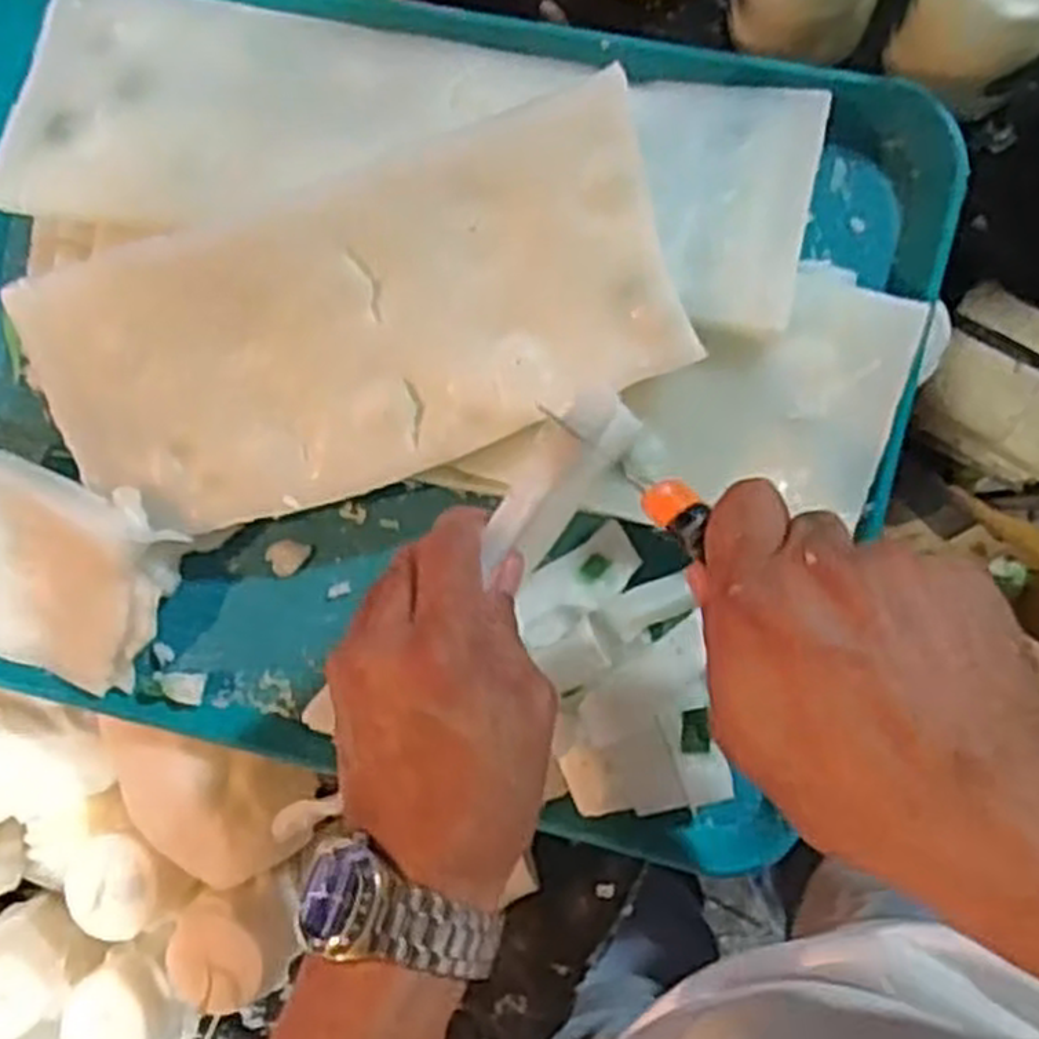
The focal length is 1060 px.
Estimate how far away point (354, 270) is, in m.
0.446
